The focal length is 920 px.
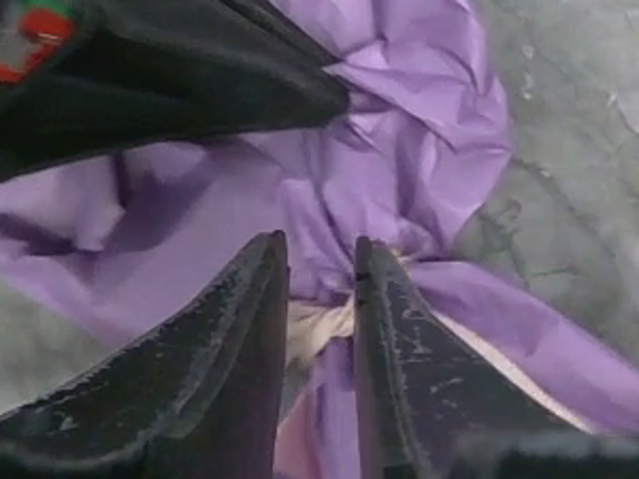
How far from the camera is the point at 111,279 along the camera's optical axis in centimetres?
22.2

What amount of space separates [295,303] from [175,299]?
0.03 m

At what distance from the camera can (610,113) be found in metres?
0.23

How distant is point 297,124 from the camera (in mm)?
227

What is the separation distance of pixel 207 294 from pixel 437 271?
10.8 centimetres

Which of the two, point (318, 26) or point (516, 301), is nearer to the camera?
point (516, 301)

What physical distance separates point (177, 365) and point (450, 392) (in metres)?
0.03

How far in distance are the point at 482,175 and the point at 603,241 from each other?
3.6 cm

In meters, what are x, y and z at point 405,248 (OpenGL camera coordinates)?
(0.021, -0.002, -0.224)

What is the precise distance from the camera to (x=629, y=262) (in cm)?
22.8

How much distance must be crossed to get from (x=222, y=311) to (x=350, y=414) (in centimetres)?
11.3

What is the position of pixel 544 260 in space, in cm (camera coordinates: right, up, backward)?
(5.7, -0.5, -23.4)

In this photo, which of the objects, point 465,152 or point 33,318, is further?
point 33,318

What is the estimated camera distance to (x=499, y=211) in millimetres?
237

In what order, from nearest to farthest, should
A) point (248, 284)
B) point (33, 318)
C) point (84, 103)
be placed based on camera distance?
point (248, 284), point (84, 103), point (33, 318)

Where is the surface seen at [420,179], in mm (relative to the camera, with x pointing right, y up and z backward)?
(25, 15, -223)

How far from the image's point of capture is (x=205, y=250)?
212mm

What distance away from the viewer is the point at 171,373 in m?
0.09

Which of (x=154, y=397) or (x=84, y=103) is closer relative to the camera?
(x=154, y=397)

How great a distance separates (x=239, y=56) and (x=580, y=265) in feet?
0.33

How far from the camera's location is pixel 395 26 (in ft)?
0.73

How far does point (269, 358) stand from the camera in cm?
12.1

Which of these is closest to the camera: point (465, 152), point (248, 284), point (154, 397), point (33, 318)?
point (154, 397)
